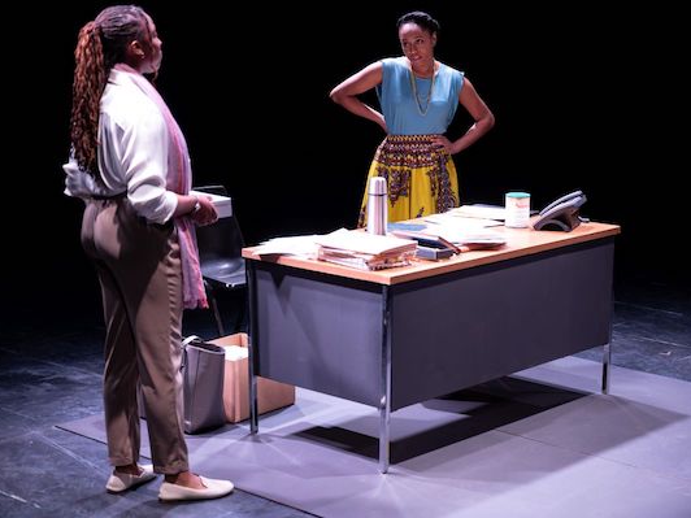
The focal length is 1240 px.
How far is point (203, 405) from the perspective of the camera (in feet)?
15.7

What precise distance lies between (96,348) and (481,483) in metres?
2.37

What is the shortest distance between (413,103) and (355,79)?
13.0 inches

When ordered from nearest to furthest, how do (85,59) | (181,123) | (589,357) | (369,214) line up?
1. (85,59)
2. (369,214)
3. (589,357)
4. (181,123)

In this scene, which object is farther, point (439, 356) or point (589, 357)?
point (589, 357)

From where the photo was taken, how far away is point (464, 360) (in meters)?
4.62

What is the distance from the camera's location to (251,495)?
165 inches

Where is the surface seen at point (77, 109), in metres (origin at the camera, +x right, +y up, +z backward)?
(-0.85, 0.47, -3.92)

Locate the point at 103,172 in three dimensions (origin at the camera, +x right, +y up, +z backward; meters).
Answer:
(-0.77, 0.28, -3.91)

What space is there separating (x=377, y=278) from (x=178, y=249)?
69 cm

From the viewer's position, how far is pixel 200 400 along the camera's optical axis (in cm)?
476

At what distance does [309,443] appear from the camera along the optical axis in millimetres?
4706

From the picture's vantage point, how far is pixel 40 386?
534 centimetres

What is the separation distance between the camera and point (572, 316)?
508cm

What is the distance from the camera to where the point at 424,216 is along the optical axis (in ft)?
18.1

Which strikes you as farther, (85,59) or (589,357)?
(589,357)

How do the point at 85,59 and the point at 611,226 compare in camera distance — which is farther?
the point at 611,226

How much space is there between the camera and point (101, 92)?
12.8 ft

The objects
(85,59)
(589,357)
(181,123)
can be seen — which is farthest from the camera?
(181,123)

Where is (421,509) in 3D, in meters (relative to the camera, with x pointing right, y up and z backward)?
(0.25, -0.82, -4.07)

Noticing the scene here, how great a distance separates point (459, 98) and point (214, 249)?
134 centimetres

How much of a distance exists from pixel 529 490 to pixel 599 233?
1.31 m

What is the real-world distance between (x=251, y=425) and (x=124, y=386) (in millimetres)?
730
